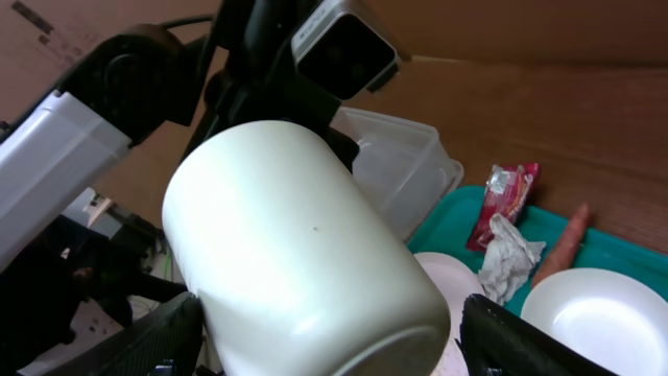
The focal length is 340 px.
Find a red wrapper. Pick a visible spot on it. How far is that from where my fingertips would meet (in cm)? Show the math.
Where the fingertips would meet: at (330, 311), depth ≈ 9.5 cm
Red wrapper: at (511, 182), depth ≈ 44.7 cm
Ahead = object depth - fingertip depth = 44.7 - 9.5 = 35.2 cm
Right of the fingertips ≈ 24.0 cm
Down from the fingertips ≈ -4.1 cm
Straight-line distance = sqrt(ahead^2 + right^2 + down^2) = sqrt(35.2^2 + 24.0^2 + (-4.1)^2) = 42.8 cm
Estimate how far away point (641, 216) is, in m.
0.37
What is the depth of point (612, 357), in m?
0.31
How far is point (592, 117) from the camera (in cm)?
47.0
